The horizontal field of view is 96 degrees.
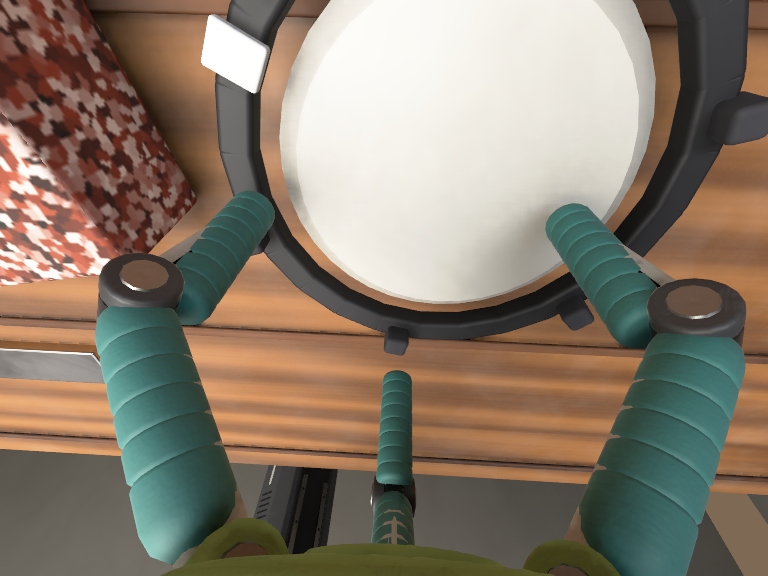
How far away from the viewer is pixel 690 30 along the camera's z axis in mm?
87

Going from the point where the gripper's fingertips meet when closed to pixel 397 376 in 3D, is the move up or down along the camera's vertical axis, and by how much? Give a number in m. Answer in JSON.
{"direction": "down", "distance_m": 0.043}

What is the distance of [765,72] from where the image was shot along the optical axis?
5.23 inches

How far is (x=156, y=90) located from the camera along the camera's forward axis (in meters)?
0.147

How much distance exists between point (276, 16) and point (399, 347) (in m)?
0.121

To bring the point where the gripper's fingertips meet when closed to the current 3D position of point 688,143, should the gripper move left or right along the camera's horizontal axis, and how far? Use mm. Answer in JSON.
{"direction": "right", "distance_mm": 83}

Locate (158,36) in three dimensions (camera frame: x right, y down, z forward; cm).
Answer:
(-8.9, -9.9, 13.5)

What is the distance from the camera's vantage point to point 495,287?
0.463 feet

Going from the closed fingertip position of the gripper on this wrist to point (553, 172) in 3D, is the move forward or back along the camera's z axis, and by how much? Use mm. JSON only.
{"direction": "back", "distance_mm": 20}

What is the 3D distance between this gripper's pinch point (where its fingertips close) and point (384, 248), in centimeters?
1.5

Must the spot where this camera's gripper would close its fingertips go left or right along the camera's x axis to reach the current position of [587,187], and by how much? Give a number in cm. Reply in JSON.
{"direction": "right", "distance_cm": 5.9}

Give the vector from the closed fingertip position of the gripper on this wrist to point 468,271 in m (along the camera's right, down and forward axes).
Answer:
(0.026, -0.005, 0.007)

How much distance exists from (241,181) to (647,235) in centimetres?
14.2

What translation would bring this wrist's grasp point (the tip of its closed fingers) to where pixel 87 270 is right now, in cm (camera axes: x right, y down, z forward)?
(-12.3, -0.5, 0.4)

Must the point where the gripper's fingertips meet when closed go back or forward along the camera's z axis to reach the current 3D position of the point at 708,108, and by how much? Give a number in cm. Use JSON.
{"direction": "back", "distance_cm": 3.4}

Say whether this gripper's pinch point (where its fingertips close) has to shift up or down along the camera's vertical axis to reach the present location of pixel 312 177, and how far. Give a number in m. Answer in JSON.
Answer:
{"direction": "up", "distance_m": 0.035}

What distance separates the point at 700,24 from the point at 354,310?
0.445ft

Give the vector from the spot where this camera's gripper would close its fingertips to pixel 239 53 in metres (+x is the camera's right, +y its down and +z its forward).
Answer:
(-0.045, -0.059, -0.041)

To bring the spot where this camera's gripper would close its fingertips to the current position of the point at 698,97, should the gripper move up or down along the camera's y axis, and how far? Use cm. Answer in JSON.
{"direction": "up", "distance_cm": 5.1}

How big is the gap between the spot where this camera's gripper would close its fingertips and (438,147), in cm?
4.9
